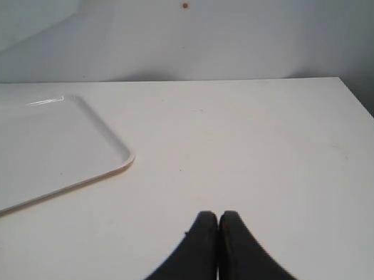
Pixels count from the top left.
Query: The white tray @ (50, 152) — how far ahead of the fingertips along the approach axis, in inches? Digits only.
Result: 13.7
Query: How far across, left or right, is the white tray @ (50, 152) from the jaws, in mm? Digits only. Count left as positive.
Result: 216
